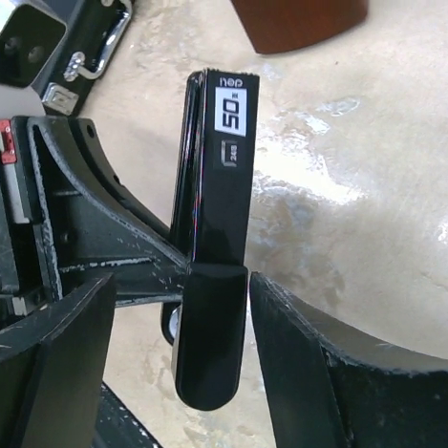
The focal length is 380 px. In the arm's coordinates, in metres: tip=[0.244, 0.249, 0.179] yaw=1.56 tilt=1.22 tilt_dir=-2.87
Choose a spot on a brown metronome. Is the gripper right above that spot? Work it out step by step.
Brown metronome: pixel (279, 26)
Spot straight below the gripper: (188, 281)
Offset right in the image: about 0.003 m
Offset up in the image: about 0.211 m
Image right, in the arm's axes = (cos(yaw), sin(yaw)) = (cos(1.56), sin(1.56)) = (0.011, 1.000)
Image up, in the arm's axes = (-sin(yaw), cos(yaw)) = (-1.000, 0.011)
Move = offset right * image right + offset up * image up = 0.003 * (0.011, 1.000) + 0.211 * (-1.000, 0.011) = (-0.211, 0.005) m
Goal = tip + move = (0.244, 0.249) + (-0.211, 0.005) = (0.033, 0.254) m
Distance to move = sqrt((-0.211)^2 + 0.005^2) = 0.211 m
Lined up (within 0.02 m)? 0.211 >= 0.02, so no
